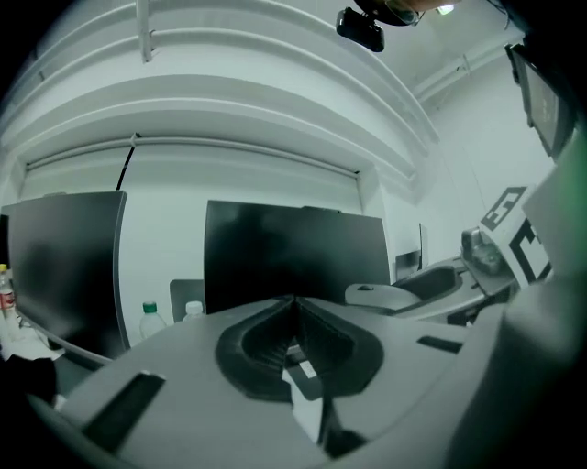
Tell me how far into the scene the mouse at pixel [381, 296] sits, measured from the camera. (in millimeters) 121 millimeters, roughly.
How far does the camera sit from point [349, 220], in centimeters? Point [349, 220] sits about 37.6 centimeters away.
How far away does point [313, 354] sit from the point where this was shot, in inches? Depth: 3.0 inches.
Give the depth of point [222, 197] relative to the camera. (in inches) About 27.1 inches from the camera.
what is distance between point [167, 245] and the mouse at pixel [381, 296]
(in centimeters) Looks like 81.8 centimeters.
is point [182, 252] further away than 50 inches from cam no
